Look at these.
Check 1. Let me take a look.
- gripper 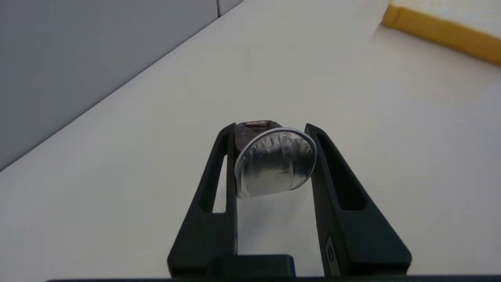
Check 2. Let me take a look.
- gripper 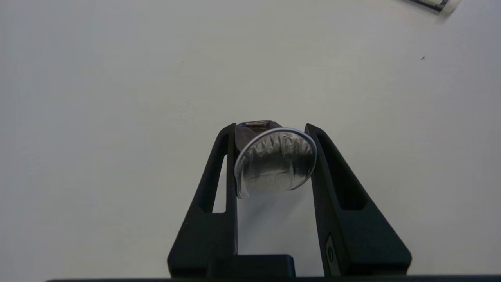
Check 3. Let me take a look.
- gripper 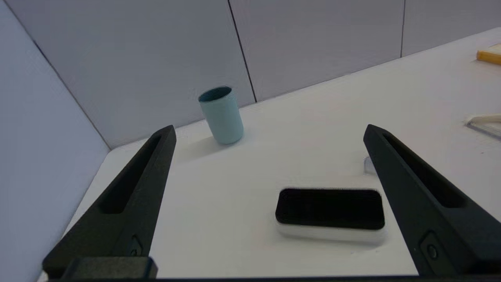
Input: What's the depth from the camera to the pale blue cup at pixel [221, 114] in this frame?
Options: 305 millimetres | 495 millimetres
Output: 495 millimetres
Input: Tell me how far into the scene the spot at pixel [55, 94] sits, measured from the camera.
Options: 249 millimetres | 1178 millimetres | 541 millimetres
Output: 541 millimetres
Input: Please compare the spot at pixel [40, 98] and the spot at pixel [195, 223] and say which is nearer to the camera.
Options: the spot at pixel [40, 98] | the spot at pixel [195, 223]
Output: the spot at pixel [195, 223]
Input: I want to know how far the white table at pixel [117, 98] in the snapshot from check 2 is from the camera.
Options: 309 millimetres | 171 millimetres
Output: 171 millimetres
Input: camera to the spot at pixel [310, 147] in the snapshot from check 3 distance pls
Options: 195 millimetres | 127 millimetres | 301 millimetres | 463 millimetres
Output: 463 millimetres
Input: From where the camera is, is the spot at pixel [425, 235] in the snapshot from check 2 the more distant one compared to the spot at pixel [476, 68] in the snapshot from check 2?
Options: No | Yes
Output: No
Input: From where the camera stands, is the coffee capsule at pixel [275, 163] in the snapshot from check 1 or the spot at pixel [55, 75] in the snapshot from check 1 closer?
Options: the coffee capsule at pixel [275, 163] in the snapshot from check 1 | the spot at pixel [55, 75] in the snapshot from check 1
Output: the coffee capsule at pixel [275, 163] in the snapshot from check 1
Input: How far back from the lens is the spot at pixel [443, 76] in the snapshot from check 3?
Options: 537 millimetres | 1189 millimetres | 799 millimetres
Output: 537 millimetres
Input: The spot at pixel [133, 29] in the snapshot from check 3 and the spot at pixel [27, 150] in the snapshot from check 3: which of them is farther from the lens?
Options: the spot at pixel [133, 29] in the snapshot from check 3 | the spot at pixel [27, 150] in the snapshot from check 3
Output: the spot at pixel [133, 29] in the snapshot from check 3
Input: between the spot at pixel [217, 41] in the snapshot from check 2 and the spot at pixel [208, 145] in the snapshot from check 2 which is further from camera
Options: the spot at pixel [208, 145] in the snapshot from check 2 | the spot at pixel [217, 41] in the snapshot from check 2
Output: the spot at pixel [217, 41] in the snapshot from check 2
